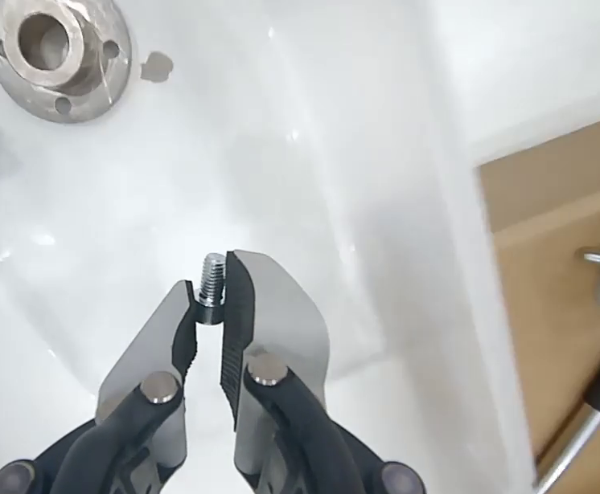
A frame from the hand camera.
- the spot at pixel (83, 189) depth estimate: 6.6 inches
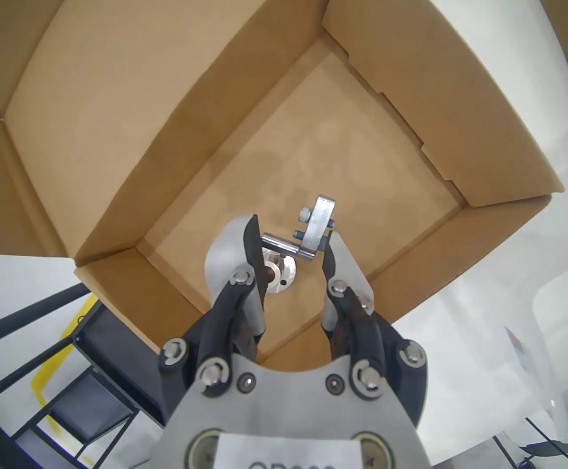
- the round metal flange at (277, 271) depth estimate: 7.8 inches
